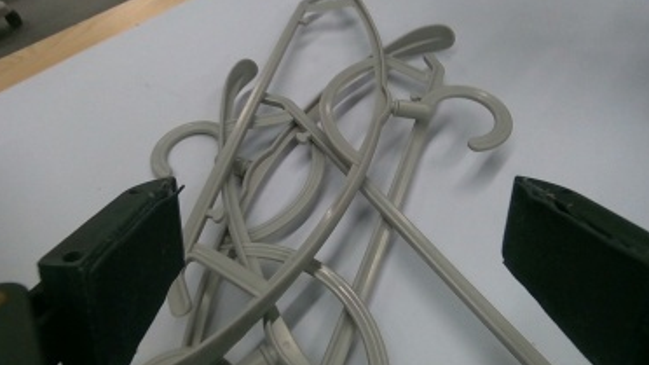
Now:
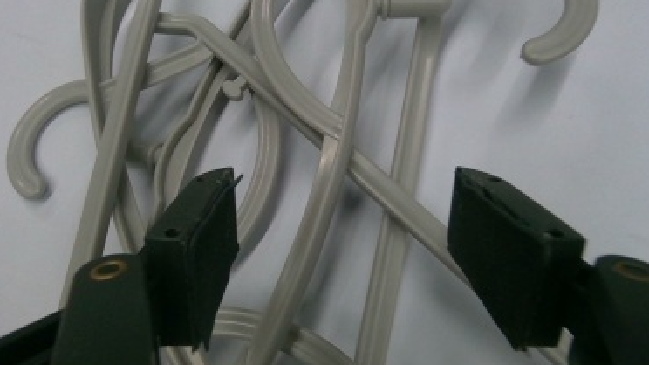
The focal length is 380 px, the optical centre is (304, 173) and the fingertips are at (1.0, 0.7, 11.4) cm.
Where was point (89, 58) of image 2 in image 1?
[221, 107]
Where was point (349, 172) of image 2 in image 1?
[362, 189]
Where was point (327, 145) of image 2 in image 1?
[352, 169]
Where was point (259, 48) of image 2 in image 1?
[322, 117]
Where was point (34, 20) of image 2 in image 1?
[181, 86]
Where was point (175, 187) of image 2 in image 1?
[255, 185]
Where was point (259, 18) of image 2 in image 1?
[325, 103]
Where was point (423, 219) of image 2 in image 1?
[402, 220]
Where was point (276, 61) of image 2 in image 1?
[331, 125]
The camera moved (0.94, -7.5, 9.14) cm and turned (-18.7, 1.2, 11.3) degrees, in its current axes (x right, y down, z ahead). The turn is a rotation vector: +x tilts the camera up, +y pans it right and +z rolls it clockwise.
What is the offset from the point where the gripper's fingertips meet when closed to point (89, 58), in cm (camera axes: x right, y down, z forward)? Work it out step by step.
Match in image 1: (221, 107)
Lens distortion: small
Corrected for the turn = (221, 107) rotated by (18.7, -1.2, -11.3) degrees = (177, -12)
Shift in x = 177 - 89 = 88 px
Pixels from centre = 177 - 304 = -127 px
Depth = (focal length * move right - pixels from centre * move ahead) / shift = (380 * 0.94 - (-127) * 9.14) / 88 = (357.2 - (-1160.78)) / 88 = 1517.98 / 88 = 17.2 cm
Right of the camera = (x - centre x) * depth / focal length = (89 - 304) * 17.2 / 380 = -9.7 cm
Down from the camera = (y - centre y) * depth / focal length = (58 - 173) * 17.2 / 380 = -5.2 cm
From the fingertips = (right, down, depth) - fingertips = (-9.7, -5.2, 17.2) - (1.0, 0.7, 11.4) = (-10.7, -5.9, 5.8) cm
If I closed now, would that point be between the fingertips? no
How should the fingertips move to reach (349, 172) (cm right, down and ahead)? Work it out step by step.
Match in image 1: (362, 189)
Lens distortion: small
Corrected for the turn = (362, 189) rotated by (18.7, -1.2, -11.3) degrees = (346, 51)
Shift in y = 51 - 172 = -121 px
Pixels from centre = 51 - 173 = -122 px
Depth = (focal length * move down - pixels from centre * move ahead) / shift = (380 * (-7.5) - (-122) * 9.14) / (-121) = (-2850 - (-1115.08)) / (-121) = -1734.92 / (-121) = 14.3 cm
Right of the camera = (x - centre x) * depth / focal length = (349 - 304) * 14.3 / 380 = 1.7 cm
Down from the camera = (y - centre y) * depth / focal length = (172 - 173) * 14.3 / 380 = 0.0 cm
From the fingertips = (right, down, depth) - fingertips = (1.7, 0.0, 14.3) - (1.0, 0.7, 11.4) = (0.7, -0.7, 2.9) cm
If I closed now, would that point be between the fingertips? no
